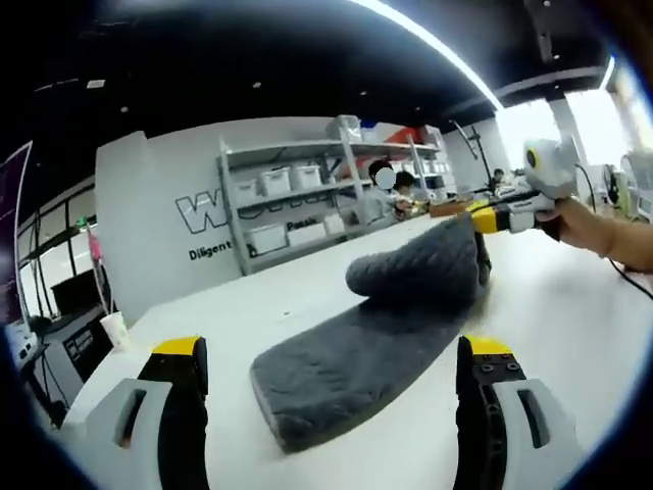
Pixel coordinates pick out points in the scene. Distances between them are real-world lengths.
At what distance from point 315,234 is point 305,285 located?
2.03 meters

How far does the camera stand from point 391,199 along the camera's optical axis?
1706 millimetres

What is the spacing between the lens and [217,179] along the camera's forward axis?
232.6 cm

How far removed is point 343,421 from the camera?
0.397 feet

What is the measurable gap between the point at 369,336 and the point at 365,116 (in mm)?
4217

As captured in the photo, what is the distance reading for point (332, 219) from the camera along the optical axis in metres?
2.71

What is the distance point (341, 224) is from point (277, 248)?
3.003ft

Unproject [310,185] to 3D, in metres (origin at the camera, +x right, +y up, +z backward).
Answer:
(-0.213, 0.642, -2.290)

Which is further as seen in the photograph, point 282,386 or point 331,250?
point 331,250

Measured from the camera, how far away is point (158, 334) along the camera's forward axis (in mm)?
378

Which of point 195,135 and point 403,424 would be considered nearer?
point 403,424

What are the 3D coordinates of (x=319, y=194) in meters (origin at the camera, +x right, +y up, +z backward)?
(-0.149, 0.714, -3.045)

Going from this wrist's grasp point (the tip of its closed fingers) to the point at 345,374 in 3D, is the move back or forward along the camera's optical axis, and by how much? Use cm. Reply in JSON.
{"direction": "forward", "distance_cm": 4.8}

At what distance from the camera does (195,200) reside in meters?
2.17

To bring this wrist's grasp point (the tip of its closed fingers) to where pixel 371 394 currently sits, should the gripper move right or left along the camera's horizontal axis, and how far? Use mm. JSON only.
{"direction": "right", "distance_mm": 35}

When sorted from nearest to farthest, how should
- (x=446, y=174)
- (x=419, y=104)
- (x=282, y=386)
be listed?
(x=282, y=386) < (x=419, y=104) < (x=446, y=174)

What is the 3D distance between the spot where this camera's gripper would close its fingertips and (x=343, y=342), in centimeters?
12.8

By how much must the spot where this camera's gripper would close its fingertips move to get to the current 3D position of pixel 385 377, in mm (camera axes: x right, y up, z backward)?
(49, -61, -29)

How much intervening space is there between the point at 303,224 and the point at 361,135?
5.058 feet

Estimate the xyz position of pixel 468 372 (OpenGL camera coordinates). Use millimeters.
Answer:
(61, -56, -68)

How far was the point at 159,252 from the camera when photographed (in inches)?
74.82

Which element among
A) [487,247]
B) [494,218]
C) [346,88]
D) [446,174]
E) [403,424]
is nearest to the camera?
[403,424]

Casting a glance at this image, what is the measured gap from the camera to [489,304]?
21.5 centimetres

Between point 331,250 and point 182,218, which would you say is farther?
point 182,218

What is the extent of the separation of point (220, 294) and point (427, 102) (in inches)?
181.86

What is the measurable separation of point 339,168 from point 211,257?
222.6 cm

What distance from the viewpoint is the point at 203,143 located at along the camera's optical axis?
7.264 feet
